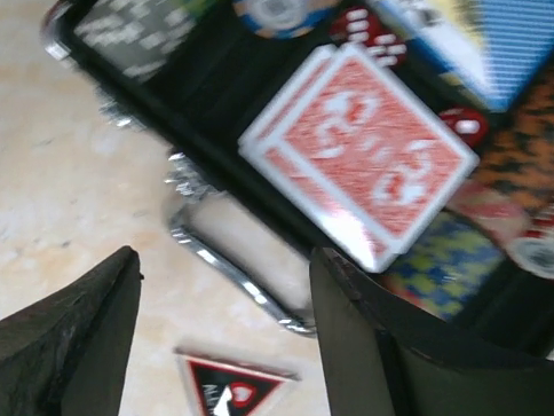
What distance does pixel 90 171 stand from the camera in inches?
9.92

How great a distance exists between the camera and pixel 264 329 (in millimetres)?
277

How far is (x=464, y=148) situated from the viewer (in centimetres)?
25.4

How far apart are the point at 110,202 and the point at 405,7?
0.584ft

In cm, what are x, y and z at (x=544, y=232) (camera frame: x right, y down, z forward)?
(13.3, 1.2, 25.8)

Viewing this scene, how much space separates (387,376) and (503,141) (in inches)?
8.08

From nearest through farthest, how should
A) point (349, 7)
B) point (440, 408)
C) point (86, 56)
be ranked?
point (440, 408) < point (86, 56) < point (349, 7)

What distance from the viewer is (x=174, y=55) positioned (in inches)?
8.94

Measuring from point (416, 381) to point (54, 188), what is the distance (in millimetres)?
229

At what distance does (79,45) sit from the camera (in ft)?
0.689

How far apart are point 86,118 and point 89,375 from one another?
18.4cm

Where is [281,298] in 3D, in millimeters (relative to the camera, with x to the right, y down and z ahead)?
(2, 50, 276)

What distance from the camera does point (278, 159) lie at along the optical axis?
0.778 ft

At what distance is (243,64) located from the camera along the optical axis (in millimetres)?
250

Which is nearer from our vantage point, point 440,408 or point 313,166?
point 440,408

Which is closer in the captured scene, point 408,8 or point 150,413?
point 408,8

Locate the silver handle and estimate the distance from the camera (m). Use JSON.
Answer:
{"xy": [259, 296], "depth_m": 0.267}

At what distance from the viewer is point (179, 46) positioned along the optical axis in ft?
0.735
